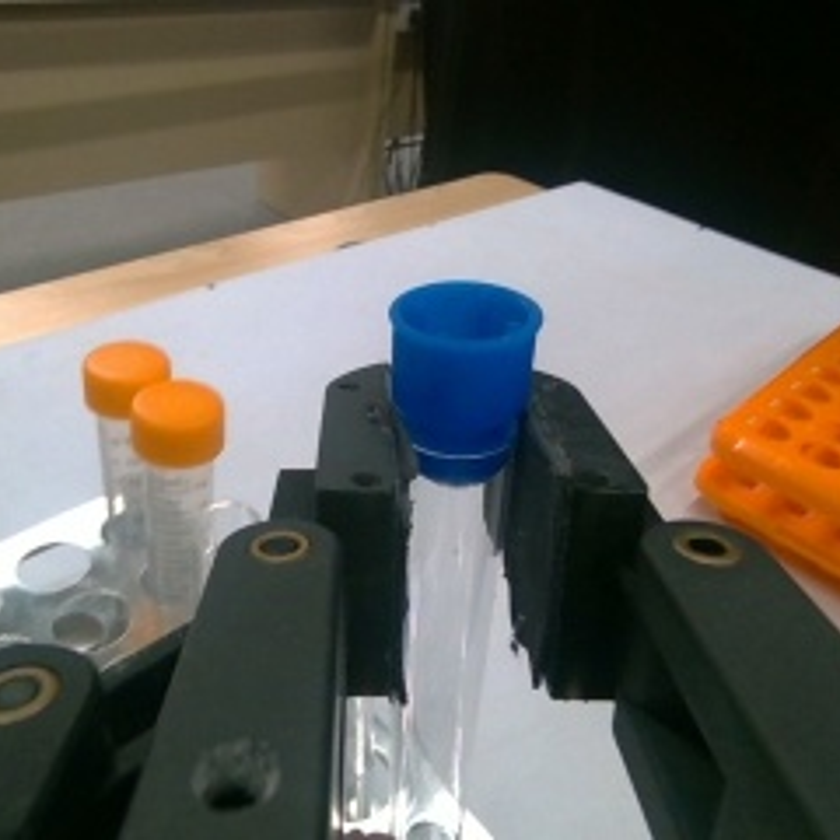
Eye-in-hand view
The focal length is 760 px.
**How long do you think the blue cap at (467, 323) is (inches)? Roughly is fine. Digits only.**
1

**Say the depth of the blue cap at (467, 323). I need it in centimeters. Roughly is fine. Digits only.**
10

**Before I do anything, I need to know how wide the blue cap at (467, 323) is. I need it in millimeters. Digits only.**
17

